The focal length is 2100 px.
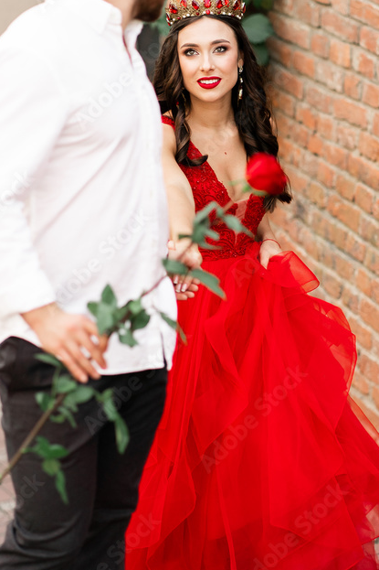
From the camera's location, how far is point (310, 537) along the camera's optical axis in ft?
19.4

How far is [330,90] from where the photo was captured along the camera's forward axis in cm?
838

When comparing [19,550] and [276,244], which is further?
[276,244]

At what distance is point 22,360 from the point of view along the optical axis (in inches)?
153

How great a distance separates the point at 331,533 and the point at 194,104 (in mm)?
1528

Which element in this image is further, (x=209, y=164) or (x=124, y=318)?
(x=209, y=164)

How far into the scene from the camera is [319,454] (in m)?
5.95

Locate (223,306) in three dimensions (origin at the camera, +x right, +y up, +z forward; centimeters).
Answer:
(10, -6, 617)

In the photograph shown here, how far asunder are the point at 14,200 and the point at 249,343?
8.13 ft

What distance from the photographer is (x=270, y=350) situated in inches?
238

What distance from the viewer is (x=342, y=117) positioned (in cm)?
823

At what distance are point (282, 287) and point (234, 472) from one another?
0.62 metres

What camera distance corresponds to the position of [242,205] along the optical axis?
6.44 metres

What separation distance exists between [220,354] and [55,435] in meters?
2.11

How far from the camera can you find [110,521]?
4.37 m

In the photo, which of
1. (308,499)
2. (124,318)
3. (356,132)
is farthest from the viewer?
(356,132)

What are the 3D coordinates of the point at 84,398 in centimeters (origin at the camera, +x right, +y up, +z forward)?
(-18, -20, 368)

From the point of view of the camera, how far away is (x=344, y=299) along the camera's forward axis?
8.41 m

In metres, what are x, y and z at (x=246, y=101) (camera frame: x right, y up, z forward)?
(0.18, 0.59, 6.71)

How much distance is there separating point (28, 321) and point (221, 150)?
9.62 ft

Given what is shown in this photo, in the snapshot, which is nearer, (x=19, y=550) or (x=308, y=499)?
(x=19, y=550)

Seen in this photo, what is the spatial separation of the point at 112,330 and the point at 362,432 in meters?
2.54

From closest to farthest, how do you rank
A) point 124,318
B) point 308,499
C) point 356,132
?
point 124,318 → point 308,499 → point 356,132
